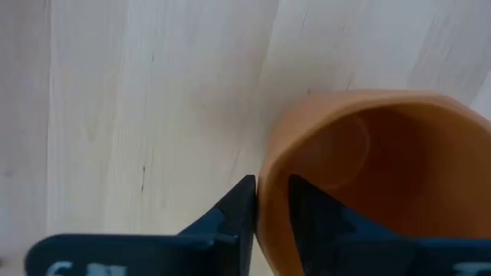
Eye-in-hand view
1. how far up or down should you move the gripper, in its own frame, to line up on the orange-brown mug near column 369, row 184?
2.7 centimetres down
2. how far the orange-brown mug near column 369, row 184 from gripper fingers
8.9 centimetres
